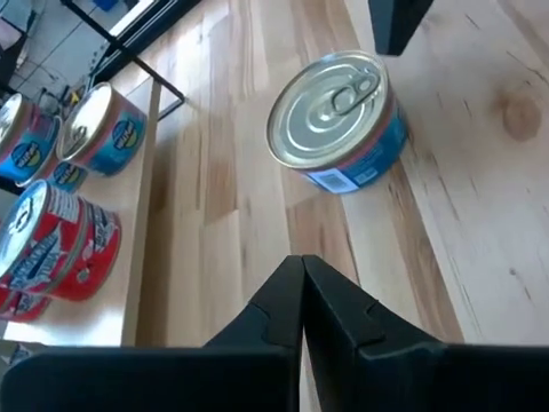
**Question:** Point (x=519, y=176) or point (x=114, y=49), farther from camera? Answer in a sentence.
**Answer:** Between point (x=519, y=176) and point (x=114, y=49), the greater distance from the camera belongs to point (x=114, y=49).

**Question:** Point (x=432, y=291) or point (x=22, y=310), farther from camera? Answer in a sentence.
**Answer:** Between point (x=432, y=291) and point (x=22, y=310), the greater distance from the camera belongs to point (x=22, y=310).

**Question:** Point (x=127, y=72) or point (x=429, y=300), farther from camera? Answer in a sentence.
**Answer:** Between point (x=127, y=72) and point (x=429, y=300), the greater distance from the camera belongs to point (x=127, y=72).

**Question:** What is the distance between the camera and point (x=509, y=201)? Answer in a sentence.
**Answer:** Point (x=509, y=201) is at a depth of 19 centimetres.

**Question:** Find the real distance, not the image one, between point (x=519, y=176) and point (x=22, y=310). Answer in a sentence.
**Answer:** The actual distance between point (x=519, y=176) and point (x=22, y=310) is close to 39 centimetres.

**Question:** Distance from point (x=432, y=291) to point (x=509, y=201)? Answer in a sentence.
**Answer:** Taking depth into account, point (x=509, y=201) and point (x=432, y=291) are 6 centimetres apart.

